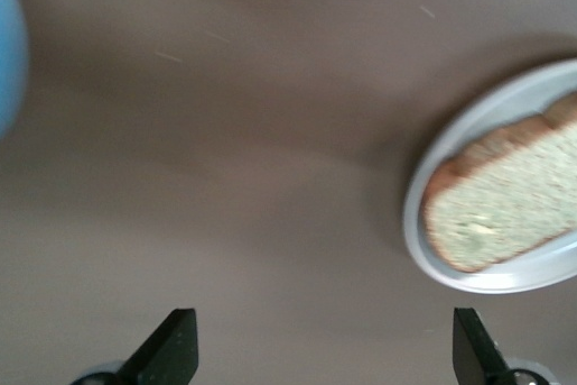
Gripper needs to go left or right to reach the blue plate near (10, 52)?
left
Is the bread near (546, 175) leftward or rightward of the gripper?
right
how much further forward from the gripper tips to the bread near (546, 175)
around 14 cm
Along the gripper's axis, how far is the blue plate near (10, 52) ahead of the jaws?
around 3 cm
